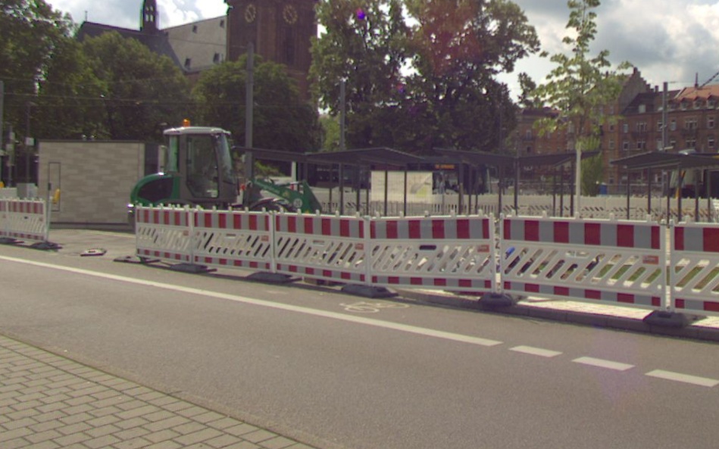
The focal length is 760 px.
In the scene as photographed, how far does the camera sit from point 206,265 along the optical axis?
1350 centimetres

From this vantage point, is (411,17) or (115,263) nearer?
(115,263)

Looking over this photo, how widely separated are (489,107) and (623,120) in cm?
4992

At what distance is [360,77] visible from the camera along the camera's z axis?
6466cm

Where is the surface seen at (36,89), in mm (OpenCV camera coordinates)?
(-29261, -12096, 71804)

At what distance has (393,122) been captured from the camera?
2482 inches

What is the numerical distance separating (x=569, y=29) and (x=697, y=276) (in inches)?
226

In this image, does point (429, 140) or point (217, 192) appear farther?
point (429, 140)

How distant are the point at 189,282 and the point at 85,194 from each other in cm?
1639

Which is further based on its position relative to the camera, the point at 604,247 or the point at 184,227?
the point at 184,227

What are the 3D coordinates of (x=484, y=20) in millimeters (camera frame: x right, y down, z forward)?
(10812, -17107, 63502)

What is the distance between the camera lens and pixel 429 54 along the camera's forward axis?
62036 mm

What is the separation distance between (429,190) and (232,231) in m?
17.8

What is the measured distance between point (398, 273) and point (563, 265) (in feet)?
9.08

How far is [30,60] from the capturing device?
221ft

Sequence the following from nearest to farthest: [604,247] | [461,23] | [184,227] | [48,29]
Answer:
[604,247] → [184,227] → [461,23] → [48,29]

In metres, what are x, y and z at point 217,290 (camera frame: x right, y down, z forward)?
(-2.10, 0.95, 11.80)

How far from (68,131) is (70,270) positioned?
63.8 meters

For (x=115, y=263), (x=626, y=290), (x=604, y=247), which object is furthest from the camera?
(x=115, y=263)

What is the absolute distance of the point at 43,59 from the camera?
6808 cm

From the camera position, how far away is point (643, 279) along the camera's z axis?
14.0m

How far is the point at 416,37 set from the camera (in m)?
64.2

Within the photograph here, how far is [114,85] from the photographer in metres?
80.3
